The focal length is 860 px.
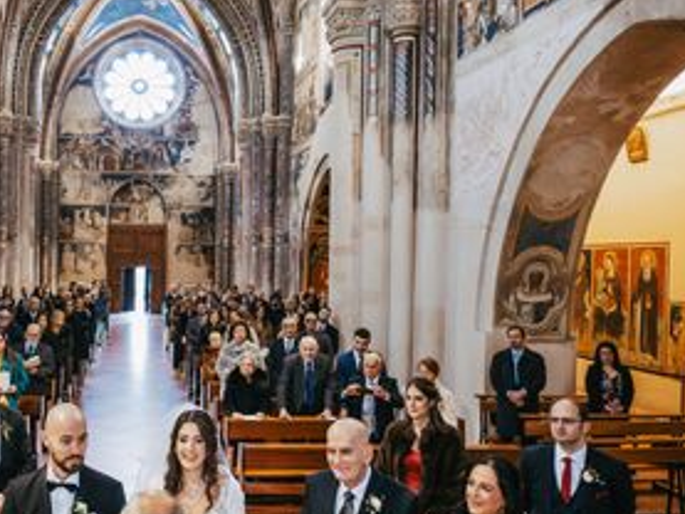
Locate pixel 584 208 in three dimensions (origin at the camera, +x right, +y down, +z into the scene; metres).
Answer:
(2.71, -0.56, 10.61)

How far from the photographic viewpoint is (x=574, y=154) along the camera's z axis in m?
9.94

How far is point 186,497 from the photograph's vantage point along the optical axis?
3.77 metres

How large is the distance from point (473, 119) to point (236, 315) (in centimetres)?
562

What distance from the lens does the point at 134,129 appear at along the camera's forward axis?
37618mm

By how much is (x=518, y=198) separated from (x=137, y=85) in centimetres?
3052

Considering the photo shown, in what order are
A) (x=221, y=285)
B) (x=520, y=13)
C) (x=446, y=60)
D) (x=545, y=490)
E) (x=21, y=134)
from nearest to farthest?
(x=545, y=490) → (x=520, y=13) → (x=446, y=60) → (x=21, y=134) → (x=221, y=285)

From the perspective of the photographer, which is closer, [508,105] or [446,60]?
[508,105]

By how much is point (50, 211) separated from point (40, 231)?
1542 mm

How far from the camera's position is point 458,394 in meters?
11.4

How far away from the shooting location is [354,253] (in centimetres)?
1358

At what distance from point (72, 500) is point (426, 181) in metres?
9.45

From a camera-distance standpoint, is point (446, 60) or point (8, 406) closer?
point (8, 406)

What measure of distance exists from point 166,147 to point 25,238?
934 centimetres

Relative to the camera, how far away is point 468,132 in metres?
11.6

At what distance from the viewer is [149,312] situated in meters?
38.1

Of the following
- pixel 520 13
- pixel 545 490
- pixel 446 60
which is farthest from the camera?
pixel 446 60

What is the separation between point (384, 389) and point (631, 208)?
8.66m

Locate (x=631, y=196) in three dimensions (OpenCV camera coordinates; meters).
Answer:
(4.70, -1.02, 15.51)

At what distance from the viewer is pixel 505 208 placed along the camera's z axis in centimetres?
1044

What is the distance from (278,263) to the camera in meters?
27.1

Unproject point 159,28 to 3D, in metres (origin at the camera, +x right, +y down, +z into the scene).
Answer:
(-8.04, -10.03, 36.65)
